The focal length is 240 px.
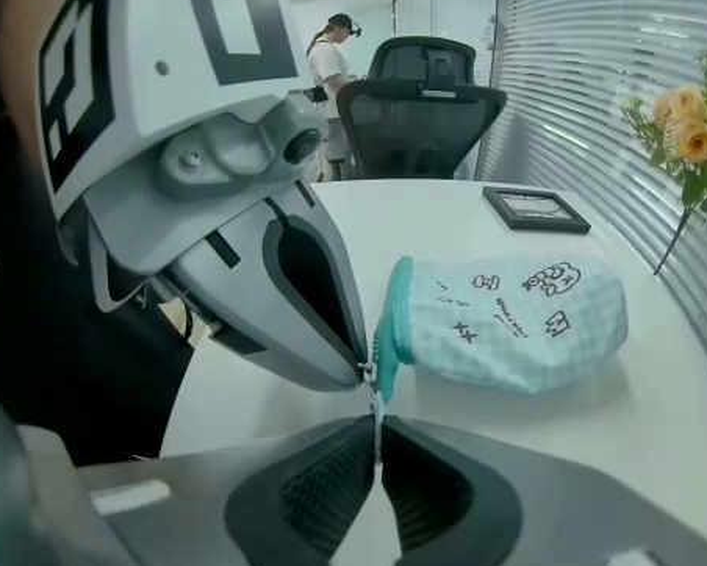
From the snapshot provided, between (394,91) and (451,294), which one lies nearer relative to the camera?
(451,294)

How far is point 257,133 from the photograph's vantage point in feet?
0.331

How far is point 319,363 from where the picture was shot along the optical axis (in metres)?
0.116

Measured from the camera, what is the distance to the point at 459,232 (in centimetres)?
30.8

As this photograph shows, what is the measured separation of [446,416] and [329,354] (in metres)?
0.103

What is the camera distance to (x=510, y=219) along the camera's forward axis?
306mm

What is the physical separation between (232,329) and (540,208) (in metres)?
0.466

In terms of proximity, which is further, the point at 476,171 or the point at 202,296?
the point at 476,171

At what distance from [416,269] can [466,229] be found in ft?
0.538

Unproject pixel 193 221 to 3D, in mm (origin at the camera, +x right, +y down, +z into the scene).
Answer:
(-67, -26, 91)

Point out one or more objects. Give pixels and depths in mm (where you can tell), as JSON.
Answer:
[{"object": "office chair", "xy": [416, 94], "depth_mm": 582}, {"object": "pouch", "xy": [513, 315], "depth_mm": 151}, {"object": "person", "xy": [330, 44]}]

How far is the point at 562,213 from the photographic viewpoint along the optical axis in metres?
0.320

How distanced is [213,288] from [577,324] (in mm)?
218

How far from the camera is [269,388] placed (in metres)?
0.179

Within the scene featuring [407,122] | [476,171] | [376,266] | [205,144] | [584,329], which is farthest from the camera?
[476,171]

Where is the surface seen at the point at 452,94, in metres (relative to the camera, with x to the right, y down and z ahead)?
(0.278, -0.564, 0.567)

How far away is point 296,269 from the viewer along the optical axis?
0.468 ft

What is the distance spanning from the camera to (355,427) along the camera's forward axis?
0.249ft
